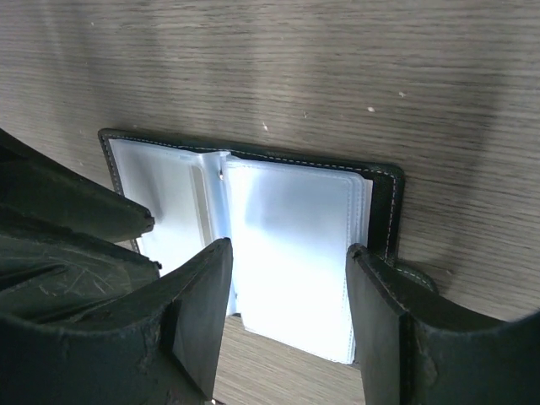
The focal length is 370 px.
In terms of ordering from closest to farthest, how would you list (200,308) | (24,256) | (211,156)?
1. (200,308)
2. (24,256)
3. (211,156)

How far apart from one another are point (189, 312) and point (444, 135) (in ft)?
0.313

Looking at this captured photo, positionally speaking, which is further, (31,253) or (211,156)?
(211,156)

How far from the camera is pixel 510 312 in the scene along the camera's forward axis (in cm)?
13.0

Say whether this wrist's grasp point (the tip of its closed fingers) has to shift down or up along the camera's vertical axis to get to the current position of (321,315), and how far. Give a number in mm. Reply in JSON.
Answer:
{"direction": "down", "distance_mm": 33}

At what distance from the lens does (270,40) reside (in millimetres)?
134

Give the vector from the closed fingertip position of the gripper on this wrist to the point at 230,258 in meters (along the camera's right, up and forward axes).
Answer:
(-0.023, -0.003, 0.003)

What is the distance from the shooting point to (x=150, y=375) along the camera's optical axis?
0.068 meters

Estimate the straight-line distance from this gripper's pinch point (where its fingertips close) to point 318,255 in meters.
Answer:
0.016

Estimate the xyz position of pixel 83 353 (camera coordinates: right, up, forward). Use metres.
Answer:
(-0.024, -0.020, 0.049)

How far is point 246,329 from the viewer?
0.660ft

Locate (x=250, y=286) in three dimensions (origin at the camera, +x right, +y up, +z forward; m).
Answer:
(-0.010, -0.042, 0.184)

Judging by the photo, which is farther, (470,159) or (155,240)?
(155,240)

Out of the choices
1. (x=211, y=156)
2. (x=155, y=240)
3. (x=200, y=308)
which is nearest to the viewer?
(x=200, y=308)

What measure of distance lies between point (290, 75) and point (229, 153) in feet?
0.150

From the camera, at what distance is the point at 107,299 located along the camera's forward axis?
14.8 cm

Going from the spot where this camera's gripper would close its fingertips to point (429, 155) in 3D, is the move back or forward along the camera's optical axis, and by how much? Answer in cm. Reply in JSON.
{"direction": "back", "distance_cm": 2.7}

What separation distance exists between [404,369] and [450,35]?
3.70 inches

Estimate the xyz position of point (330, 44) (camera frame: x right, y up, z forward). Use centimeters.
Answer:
(2.1, 5.4, 12.4)

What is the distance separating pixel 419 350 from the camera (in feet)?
0.201

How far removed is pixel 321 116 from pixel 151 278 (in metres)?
0.094

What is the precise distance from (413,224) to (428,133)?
0.116ft

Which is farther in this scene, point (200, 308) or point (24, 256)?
point (24, 256)

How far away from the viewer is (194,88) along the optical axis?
161 mm

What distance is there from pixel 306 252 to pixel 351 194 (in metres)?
0.036

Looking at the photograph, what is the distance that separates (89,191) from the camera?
17.0 cm

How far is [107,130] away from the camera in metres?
0.200
